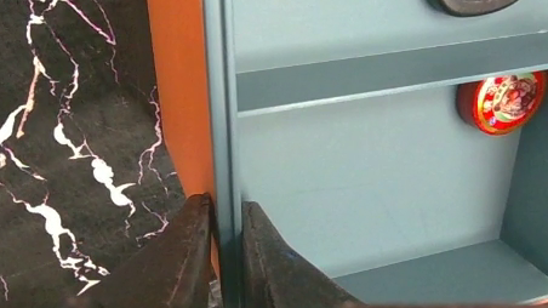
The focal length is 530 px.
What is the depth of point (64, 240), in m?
0.254
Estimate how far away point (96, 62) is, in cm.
22.4
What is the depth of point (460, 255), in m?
0.265
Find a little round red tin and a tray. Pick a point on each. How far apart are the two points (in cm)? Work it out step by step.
Little round red tin: at (497, 101), depth ≈ 23.1 cm
Tray: at (418, 206), depth ≈ 25.4 cm
Offset in the image plane ≈ 5.6 cm
Depth offset = 25.4 − 23.1 = 2.3 cm
Straight-line distance = √(offset in the image plane² + depth offset²) = √(5.6² + 2.3²) = 6.1 cm
